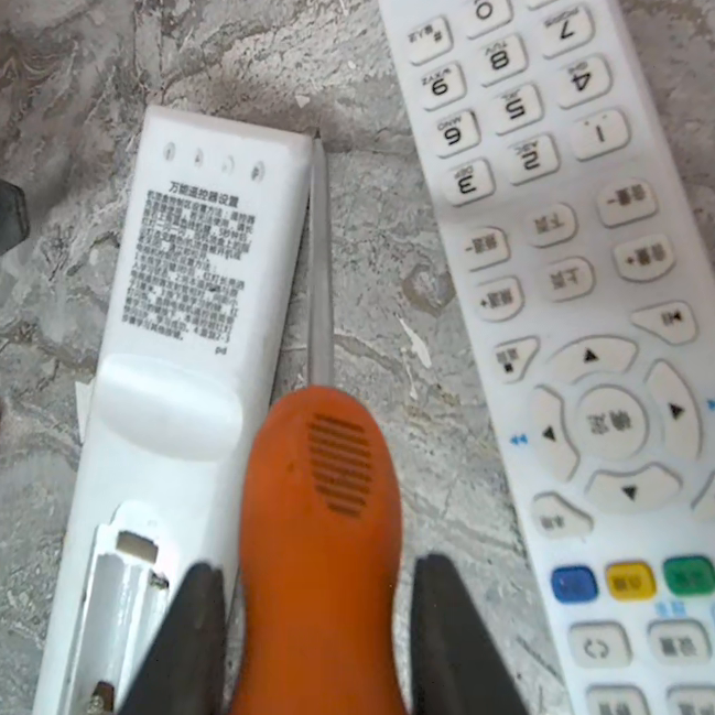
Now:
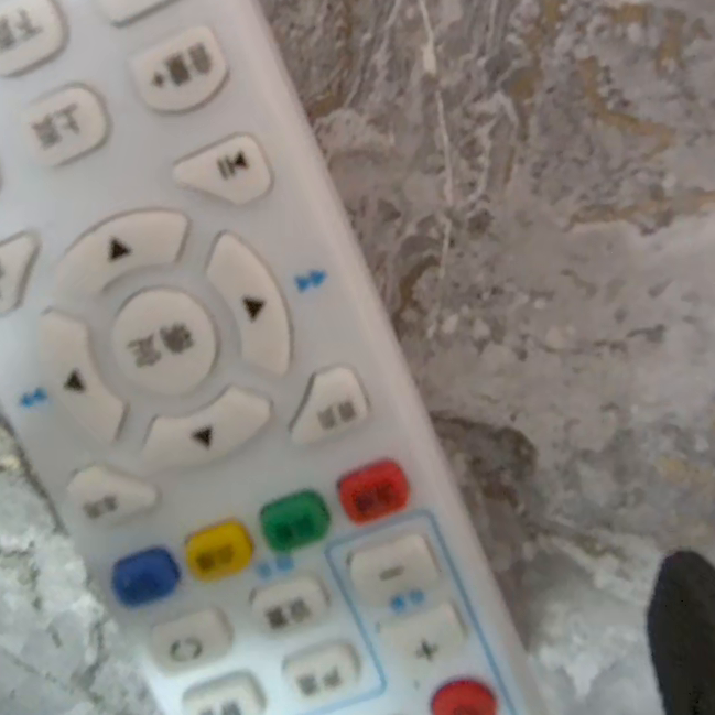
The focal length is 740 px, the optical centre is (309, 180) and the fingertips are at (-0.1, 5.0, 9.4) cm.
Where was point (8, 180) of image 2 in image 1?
[528, 304]
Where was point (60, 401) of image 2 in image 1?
[536, 444]
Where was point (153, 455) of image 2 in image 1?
[593, 496]
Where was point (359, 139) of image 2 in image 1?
out of view
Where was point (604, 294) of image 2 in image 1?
out of view
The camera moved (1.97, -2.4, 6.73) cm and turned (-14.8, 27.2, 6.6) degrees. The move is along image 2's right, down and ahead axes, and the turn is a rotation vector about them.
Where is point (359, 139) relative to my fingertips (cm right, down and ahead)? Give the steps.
Same point in image 1: out of view, so can't triangulate
Estimated depth ≈ 10.2 cm
Right of the camera = (x - centre x) * depth / focal length = (359 - 309) * 10.2 / 740 = 0.7 cm
Down from the camera = (y - centre y) * depth / focal length = (139 - 180) * 10.2 / 740 = -0.6 cm
Offset = (right, down, depth) - fingertips = (0.7, -0.6, 10.2) - (-0.1, 5.0, 9.4) = (0.8, -5.6, 0.8) cm
Would closing now pinch that exact spot? no
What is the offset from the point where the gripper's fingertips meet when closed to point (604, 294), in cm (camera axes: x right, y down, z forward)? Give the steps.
Same point in image 1: out of view, so can't triangulate
Estimated depth ≈ 10.2 cm
Right of the camera = (x - centre x) * depth / focal length = (604 - 309) * 10.2 / 740 = 4.1 cm
Down from the camera = (y - centre y) * depth / focal length = (294 - 180) * 10.2 / 740 = 1.6 cm
Offset = (right, down, depth) - fingertips = (4.1, 1.6, 10.2) - (-0.1, 5.0, 9.4) = (4.2, -3.4, 0.8) cm
Would closing now pinch that exact spot? no
